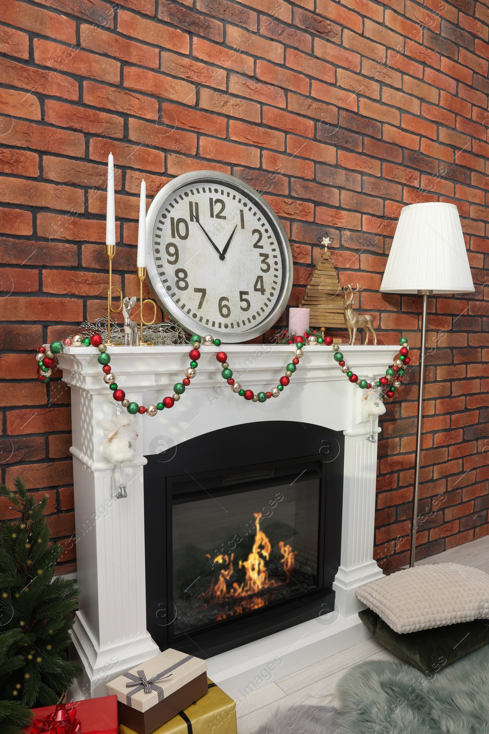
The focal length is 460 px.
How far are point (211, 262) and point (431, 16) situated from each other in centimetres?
186

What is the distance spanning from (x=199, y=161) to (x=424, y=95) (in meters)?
1.39

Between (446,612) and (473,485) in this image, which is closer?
(446,612)

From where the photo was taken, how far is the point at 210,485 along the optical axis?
1514mm

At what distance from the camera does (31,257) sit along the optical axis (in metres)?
1.33

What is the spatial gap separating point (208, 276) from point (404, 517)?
165 cm

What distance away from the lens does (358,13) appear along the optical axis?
2.00 m

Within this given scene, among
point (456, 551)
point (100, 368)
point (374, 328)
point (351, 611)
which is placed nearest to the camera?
point (100, 368)

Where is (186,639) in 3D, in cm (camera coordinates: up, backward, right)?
(-87, -149, -19)

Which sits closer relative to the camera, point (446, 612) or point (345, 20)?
point (446, 612)

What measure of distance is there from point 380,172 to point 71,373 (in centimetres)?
165

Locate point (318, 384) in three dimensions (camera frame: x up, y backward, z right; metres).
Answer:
(-0.06, -1.70, 0.27)

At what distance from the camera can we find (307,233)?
1.88 metres

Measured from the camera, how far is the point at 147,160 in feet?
4.91

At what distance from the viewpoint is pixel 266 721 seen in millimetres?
1375

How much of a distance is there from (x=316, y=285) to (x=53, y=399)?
102 cm

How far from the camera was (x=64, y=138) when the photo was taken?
1.36m

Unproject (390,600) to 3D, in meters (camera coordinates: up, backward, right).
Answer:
(-0.84, -1.68, 0.53)

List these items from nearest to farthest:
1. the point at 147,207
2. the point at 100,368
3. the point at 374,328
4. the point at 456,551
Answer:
the point at 100,368 → the point at 147,207 → the point at 374,328 → the point at 456,551

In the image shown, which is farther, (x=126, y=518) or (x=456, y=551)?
(x=456, y=551)

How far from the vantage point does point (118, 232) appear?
146cm

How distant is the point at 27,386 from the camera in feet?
4.45

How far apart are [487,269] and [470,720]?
2.20 m
